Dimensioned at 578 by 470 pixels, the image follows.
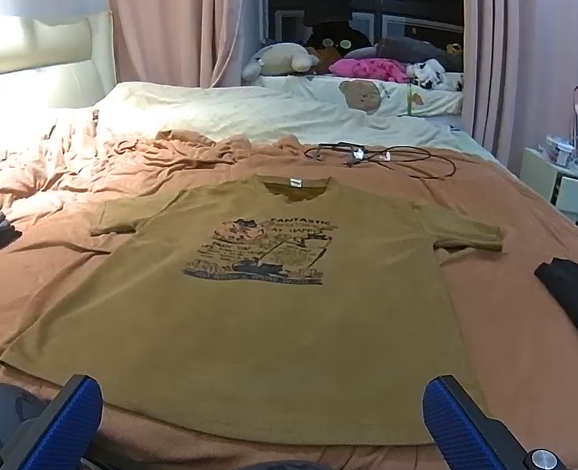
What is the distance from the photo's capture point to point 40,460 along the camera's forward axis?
6.4cm

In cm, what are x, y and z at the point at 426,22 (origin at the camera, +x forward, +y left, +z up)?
(225.9, -90.5, 140.3)

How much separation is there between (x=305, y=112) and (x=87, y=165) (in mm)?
692

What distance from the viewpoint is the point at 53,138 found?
918mm

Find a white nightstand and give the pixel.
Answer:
(572,196)

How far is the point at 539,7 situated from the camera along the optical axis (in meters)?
1.264

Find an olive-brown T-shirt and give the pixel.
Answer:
[261, 308]

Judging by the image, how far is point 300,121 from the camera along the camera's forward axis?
3.981 ft

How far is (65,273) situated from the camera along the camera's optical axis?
460 millimetres

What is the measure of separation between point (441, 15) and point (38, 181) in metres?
2.522

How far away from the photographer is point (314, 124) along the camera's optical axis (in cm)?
121.5

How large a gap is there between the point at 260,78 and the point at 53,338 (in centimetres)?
153.5

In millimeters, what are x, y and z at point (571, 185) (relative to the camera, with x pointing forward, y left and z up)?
(1191, -1030, 204)

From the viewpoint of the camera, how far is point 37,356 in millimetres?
301

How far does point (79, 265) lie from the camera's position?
483 mm

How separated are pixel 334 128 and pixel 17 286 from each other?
99.9cm
